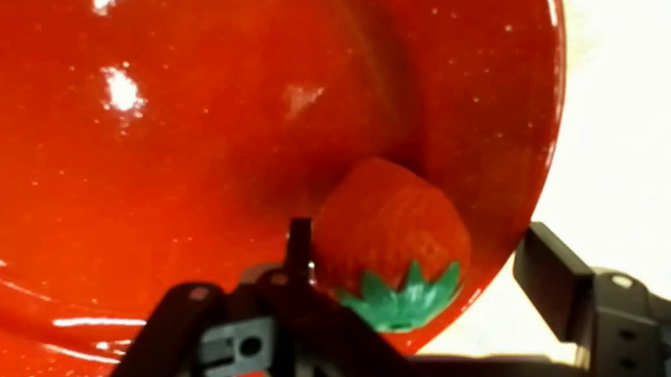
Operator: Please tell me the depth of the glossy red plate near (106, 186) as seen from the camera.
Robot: approx. 15.7 cm
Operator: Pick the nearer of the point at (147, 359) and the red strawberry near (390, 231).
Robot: the point at (147, 359)
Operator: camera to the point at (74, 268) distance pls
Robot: approx. 17.3 cm
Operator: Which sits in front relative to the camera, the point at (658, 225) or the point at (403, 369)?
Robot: the point at (403, 369)
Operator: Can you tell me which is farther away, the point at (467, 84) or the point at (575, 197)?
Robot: the point at (575, 197)
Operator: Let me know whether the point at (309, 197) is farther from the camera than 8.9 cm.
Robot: yes
